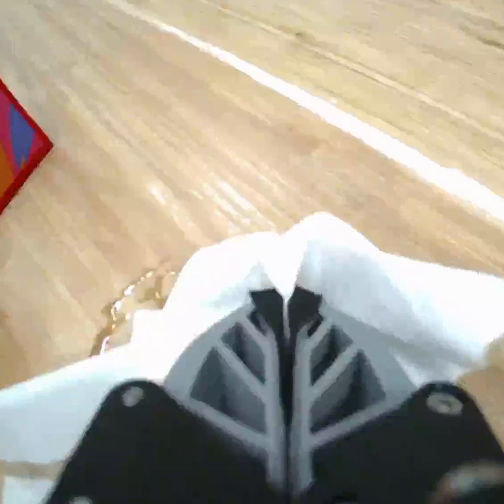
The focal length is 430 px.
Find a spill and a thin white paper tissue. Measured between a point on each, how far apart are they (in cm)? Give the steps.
Spill: at (151, 288), depth ≈ 13.0 cm
Thin white paper tissue: at (450, 313), depth ≈ 11.3 cm
Gap in the image plane ≈ 8.5 cm
Depth gap = 13.0 − 11.3 = 1.7 cm
Straight-line distance = √(gap in the image plane² + depth gap²) = √(8.5² + 1.7²) = 8.7 cm
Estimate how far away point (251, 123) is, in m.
0.167
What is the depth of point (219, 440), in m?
0.062
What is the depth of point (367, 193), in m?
0.138
